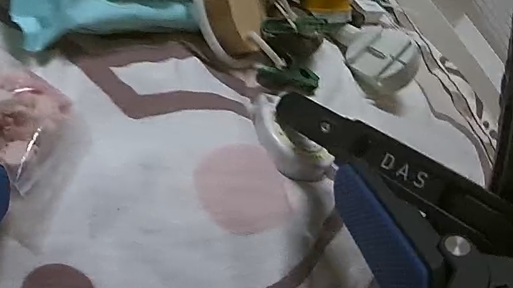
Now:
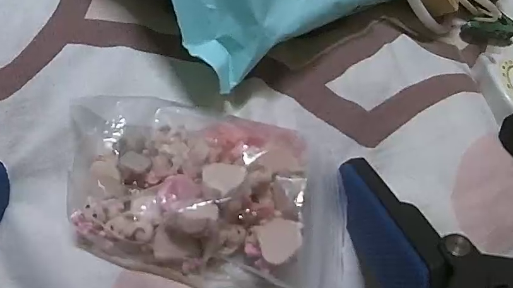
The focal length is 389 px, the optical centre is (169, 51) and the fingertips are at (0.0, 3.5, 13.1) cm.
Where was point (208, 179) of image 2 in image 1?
out of view
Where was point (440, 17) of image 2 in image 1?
[236, 55]
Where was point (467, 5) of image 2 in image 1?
[266, 51]
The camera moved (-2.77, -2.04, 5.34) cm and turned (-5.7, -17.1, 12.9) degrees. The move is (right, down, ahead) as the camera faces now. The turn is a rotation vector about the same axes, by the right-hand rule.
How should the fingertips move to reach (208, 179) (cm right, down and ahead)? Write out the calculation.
In image 1: out of view, so can't triangulate
Depth ≈ 9.9 cm
Right of the camera = (x − centre x) × depth / focal length = (208 − 169) × 9.9 / 389 = 1.0 cm
Down from the camera = (y − centre y) × depth / focal length = (179 − 51) × 9.9 / 389 = 3.3 cm
From the fingertips = (right, down, depth) − fingertips = (1.0, 3.3, 9.9) − (0.0, 3.5, 13.1) = (1.0, -0.2, -3.2) cm
If I closed now, would that point be between the fingertips? maybe
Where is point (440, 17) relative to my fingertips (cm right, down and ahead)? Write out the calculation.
In image 1: (236, 55)
Lens distortion: too large to triangulate
Depth ≈ 14.9 cm
Right of the camera ≈ 12.7 cm
Down from the camera ≈ -1.6 cm
From the fingertips = (right, down, depth) − fingertips = (12.7, -1.6, 14.9) − (0.0, 3.5, 13.1) = (12.7, -5.1, 1.8) cm
If I closed now, would that point be between the fingertips? no
